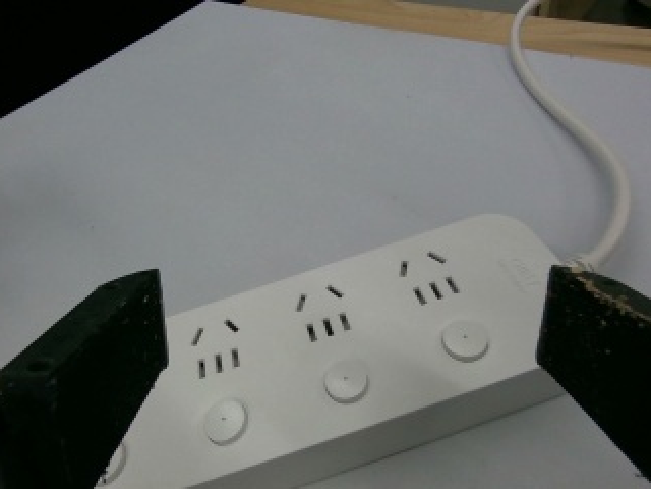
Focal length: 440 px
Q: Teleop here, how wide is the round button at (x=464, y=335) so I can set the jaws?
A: 1.4 cm.
